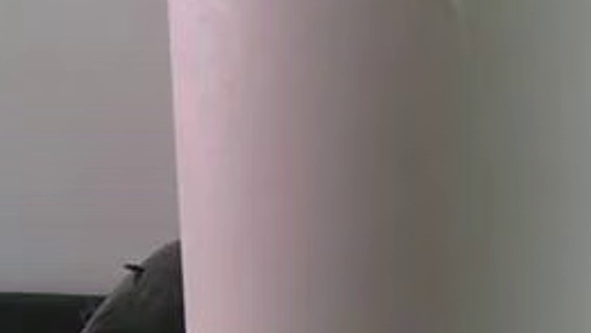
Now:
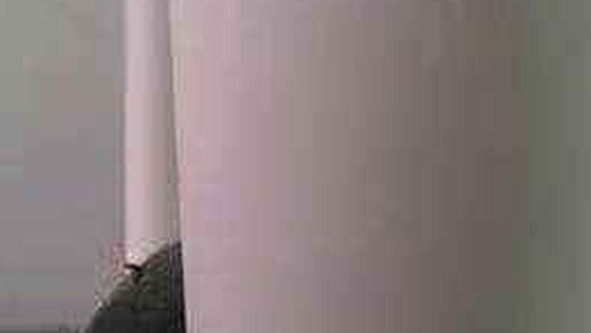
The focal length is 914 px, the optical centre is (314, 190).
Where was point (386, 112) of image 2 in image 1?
moved
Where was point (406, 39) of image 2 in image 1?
moved
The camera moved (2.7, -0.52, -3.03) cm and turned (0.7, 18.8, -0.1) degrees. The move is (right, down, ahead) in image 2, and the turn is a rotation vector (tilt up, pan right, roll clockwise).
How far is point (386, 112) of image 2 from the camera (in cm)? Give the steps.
Match in image 1: it moved, so can't triangulate
Depth ≈ 5.5 cm
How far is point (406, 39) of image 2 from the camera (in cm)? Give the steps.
Match in image 1: it moved, so can't triangulate
Depth ≈ 5.4 cm
